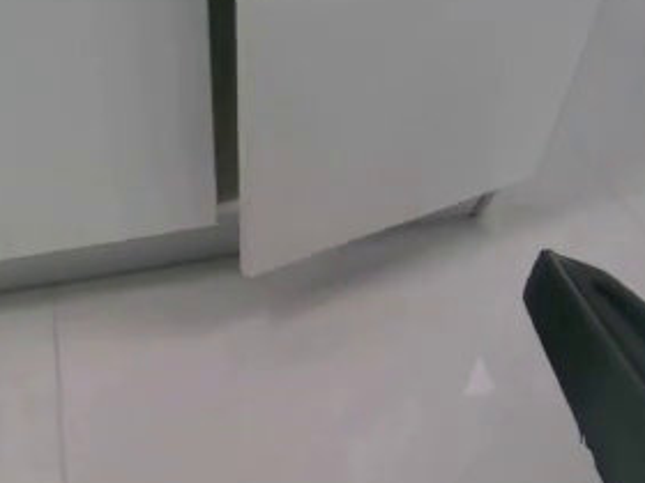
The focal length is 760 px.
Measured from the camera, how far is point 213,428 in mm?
837

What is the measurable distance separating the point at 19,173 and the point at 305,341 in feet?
1.275

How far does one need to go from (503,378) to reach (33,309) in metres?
0.580

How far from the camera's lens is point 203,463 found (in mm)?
805

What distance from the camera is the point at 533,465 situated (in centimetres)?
84.8

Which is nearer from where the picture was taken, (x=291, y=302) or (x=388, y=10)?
(x=388, y=10)

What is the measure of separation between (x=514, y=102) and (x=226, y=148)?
0.335m

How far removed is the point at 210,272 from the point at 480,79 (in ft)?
1.298

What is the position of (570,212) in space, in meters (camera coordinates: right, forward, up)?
(0.337, 1.140, 0.036)

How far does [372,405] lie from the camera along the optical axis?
88.0 cm

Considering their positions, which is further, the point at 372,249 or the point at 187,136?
the point at 372,249

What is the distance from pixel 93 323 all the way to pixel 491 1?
22.54 inches

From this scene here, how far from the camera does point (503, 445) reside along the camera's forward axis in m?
0.861

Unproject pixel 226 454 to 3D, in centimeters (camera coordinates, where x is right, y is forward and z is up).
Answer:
(-10.5, 81.6, -23.3)

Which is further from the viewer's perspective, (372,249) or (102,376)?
(372,249)

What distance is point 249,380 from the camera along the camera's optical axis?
0.886m

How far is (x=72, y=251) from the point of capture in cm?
92.3

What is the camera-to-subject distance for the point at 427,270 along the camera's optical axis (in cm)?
103.7

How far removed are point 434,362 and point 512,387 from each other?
9.2 centimetres

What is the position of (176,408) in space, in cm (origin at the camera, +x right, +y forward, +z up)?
(-16.8, 85.0, -19.1)

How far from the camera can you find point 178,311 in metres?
0.949
